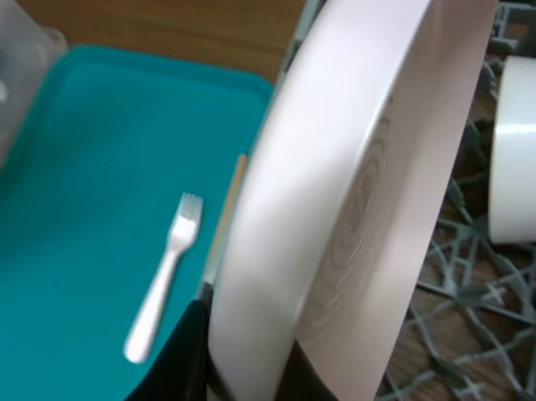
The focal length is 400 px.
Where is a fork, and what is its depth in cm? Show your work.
Pixel: (181, 236)
Endpoints: (132, 362), (196, 196)
Size in pixels = √((196 − 132)² + (362 − 196)²) = 178 px
Real size ≈ 16.1 cm
Depth = focal length × real size ÷ size in pixels = 400 × 16.1 ÷ 178 = 36.2 cm
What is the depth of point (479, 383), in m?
0.278
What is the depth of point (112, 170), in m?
0.431
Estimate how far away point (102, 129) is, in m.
0.452
